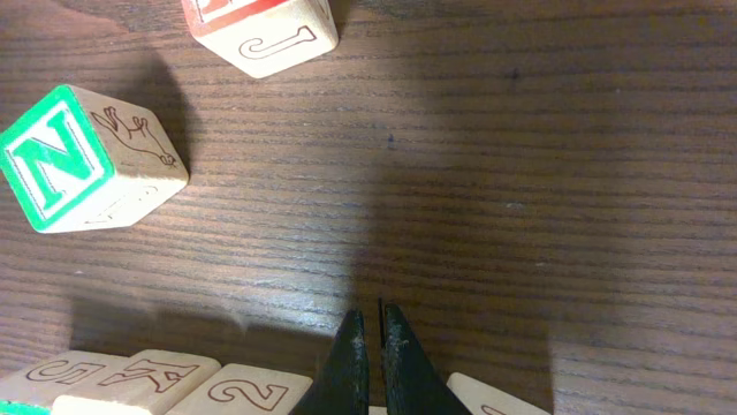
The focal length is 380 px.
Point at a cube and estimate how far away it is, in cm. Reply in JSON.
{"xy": [93, 167], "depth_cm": 9.2}
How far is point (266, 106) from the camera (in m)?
0.116
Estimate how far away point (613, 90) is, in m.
0.098
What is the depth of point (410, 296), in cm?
10.9
